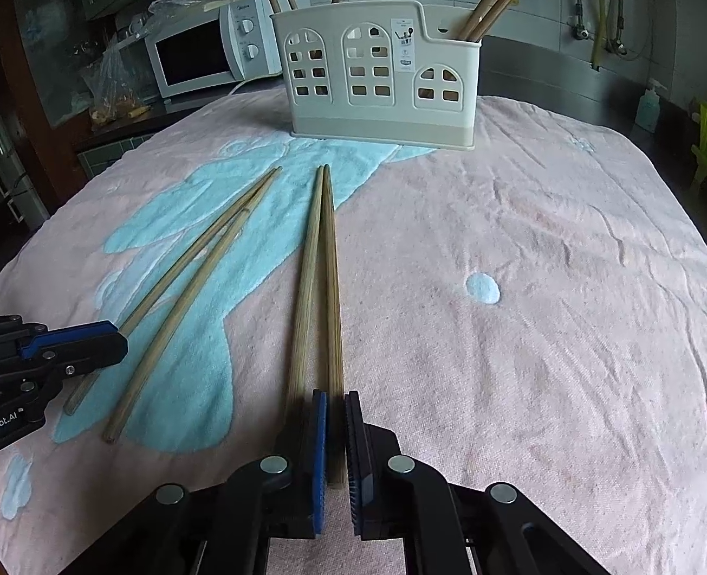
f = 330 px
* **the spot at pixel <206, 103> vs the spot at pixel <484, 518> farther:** the spot at pixel <206, 103>
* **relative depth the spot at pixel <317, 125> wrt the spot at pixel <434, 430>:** 200 mm
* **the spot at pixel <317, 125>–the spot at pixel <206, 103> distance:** 538 mm
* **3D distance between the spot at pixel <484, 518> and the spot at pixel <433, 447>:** 54 mm
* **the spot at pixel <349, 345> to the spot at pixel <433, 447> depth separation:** 35 mm
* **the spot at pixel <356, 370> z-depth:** 139 mm
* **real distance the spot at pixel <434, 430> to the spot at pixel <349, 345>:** 53 mm
